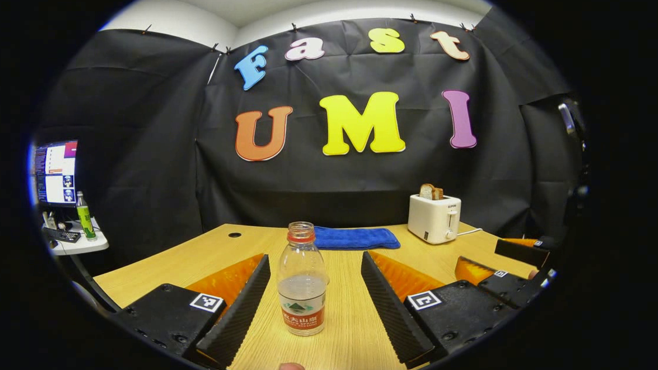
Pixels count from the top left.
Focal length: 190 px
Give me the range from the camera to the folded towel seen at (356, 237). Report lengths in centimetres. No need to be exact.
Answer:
Around 56 centimetres.
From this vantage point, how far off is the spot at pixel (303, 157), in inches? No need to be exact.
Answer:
Its depth is about 28 inches.
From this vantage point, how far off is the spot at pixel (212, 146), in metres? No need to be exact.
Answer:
Roughly 0.77 metres from the viewpoint.
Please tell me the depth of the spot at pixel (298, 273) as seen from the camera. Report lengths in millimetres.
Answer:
The depth is 165 millimetres.
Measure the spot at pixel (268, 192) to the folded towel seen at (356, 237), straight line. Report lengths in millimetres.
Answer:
Roughly 404 millimetres in a straight line.
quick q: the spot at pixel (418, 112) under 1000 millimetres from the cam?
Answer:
Yes
